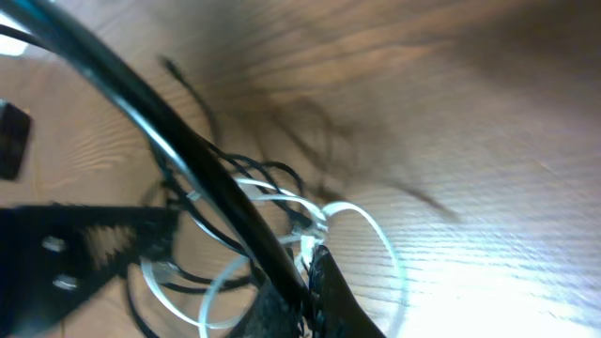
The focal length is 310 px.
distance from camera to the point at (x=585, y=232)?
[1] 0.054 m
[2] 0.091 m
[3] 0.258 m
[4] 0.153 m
4
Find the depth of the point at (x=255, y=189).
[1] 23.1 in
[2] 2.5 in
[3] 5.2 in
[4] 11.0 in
4
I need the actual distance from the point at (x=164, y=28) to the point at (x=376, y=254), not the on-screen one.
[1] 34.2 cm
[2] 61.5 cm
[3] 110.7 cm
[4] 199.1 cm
1
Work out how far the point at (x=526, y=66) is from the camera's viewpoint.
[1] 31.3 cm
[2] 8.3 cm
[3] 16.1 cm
3
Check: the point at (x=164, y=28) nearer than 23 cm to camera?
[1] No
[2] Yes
1
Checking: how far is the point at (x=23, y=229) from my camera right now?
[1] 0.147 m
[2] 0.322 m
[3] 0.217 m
1
